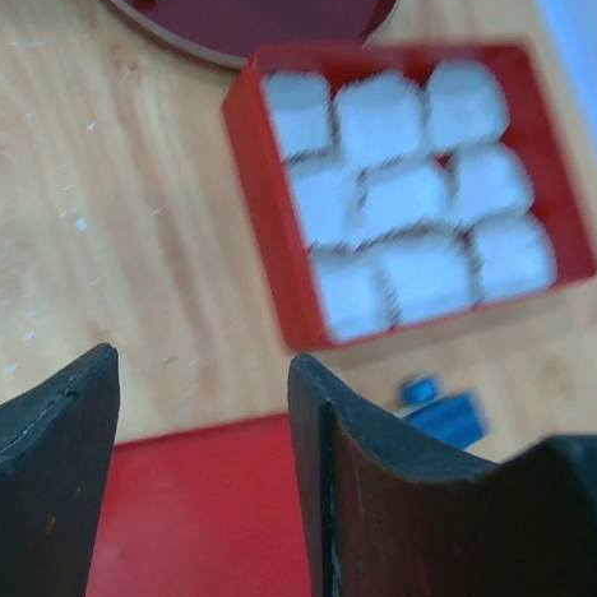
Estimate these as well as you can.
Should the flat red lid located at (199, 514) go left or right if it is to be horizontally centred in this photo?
right
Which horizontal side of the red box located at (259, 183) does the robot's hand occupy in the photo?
left
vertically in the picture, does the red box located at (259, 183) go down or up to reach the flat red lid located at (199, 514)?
down
